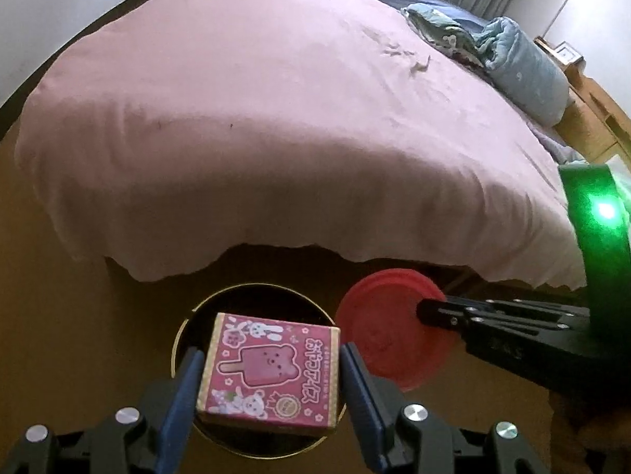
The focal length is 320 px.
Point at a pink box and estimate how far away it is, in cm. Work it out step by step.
Location: (271, 375)
Edges: (205, 366), (337, 383)
Size in the image = √((337 - 205)² + (383 - 366)²) = 133 px
Actual size ≈ 4.8 cm
Distance from the camera = focal length × actual size / size in the image = 320 × 4.8 / 133 = 11.5 cm
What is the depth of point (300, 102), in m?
0.402
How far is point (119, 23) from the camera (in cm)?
42.4
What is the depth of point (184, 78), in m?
0.369
